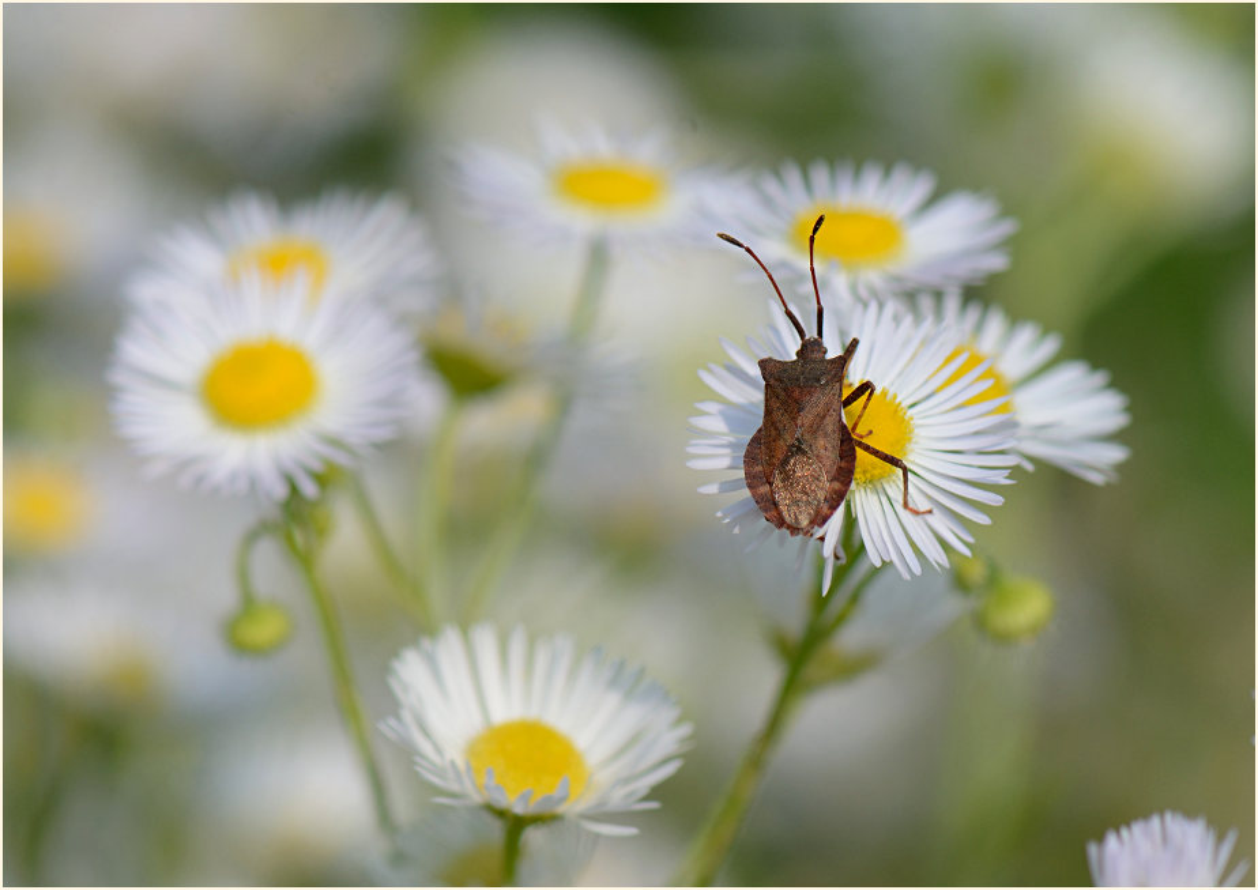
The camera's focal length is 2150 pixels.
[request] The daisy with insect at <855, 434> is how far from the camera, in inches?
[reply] 5.5
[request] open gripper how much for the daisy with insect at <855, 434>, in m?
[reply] 0.020
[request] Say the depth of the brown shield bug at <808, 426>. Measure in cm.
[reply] 13.5
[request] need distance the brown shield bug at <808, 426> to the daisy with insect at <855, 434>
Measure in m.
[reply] 0.005
